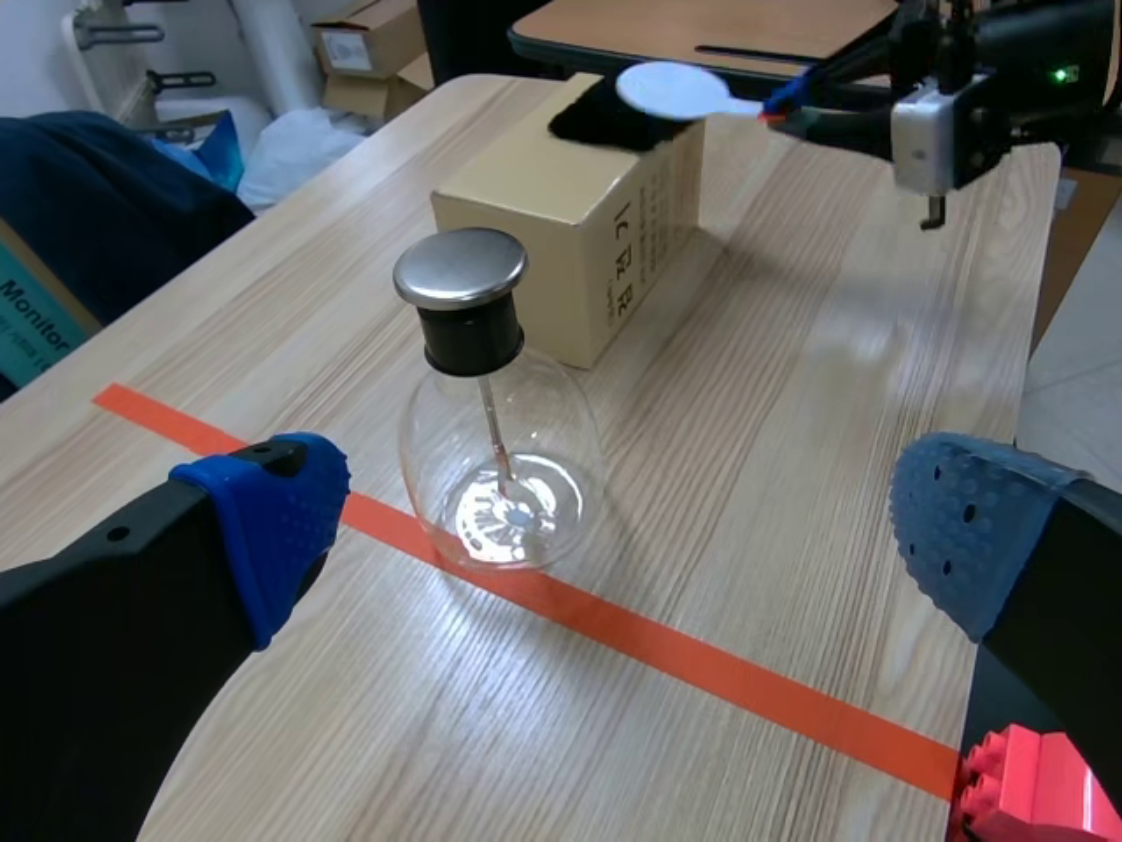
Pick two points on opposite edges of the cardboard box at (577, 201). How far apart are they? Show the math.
Actual span ≈ 13.0 cm
Edge pixels: (515, 127), (649, 287)
Span in pixels = √((649 − 515)² + (287 − 127)²) = 209 px
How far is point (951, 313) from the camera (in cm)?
42.9
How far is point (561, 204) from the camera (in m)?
0.363
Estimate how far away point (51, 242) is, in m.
0.503
